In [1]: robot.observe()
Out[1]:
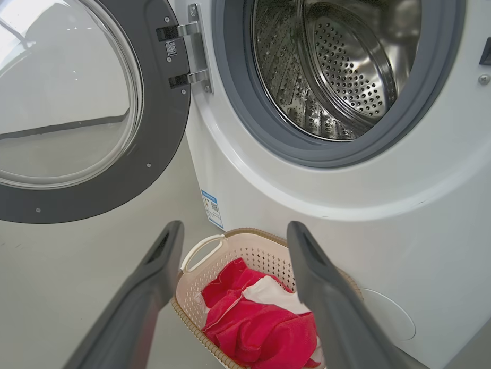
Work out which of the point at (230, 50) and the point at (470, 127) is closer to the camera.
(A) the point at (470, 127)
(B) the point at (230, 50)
A
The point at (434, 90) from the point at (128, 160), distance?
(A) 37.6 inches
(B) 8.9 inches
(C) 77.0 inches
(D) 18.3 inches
D
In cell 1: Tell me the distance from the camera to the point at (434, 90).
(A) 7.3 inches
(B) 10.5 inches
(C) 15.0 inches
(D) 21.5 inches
B
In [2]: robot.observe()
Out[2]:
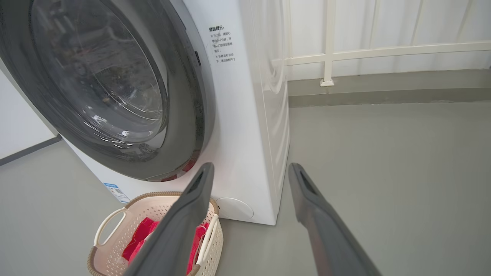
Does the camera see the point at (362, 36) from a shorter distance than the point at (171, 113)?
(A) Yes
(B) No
B
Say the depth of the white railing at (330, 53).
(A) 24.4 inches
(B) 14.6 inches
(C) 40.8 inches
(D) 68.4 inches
C
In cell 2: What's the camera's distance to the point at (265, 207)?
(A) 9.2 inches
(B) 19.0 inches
B
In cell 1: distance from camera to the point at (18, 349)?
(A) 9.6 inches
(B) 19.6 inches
B
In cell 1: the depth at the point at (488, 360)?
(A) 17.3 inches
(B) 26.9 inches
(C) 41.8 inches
A
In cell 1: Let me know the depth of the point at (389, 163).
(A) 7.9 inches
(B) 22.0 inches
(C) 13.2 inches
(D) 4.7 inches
C
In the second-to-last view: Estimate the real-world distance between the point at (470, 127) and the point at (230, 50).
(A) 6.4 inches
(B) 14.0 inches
B
